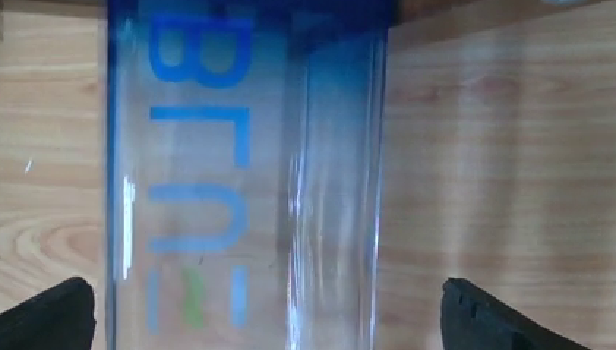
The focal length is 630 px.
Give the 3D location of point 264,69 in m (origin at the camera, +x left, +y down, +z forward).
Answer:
(0.009, -0.021, 0.130)

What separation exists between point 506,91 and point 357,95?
0.257 feet

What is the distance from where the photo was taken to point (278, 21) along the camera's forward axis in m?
0.13

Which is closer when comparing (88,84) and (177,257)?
(177,257)

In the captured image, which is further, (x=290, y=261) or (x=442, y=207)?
(x=442, y=207)

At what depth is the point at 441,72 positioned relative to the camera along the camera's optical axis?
0.671 feet

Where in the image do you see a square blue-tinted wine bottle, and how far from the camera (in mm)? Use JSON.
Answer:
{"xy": [242, 233], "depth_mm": 129}

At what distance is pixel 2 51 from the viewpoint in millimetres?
287

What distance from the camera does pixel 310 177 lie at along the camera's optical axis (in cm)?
13.2

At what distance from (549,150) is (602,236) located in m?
0.03

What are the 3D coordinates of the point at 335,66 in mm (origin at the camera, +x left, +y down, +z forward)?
(-6, -23, 134)

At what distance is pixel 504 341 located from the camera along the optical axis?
106mm

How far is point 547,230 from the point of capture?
0.629 feet

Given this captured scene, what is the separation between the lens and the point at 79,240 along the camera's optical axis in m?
0.27

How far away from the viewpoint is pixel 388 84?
8.33 inches

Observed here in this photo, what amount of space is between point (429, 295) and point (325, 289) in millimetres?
84

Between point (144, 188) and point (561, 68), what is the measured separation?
130 millimetres

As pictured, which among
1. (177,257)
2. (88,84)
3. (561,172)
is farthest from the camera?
(88,84)
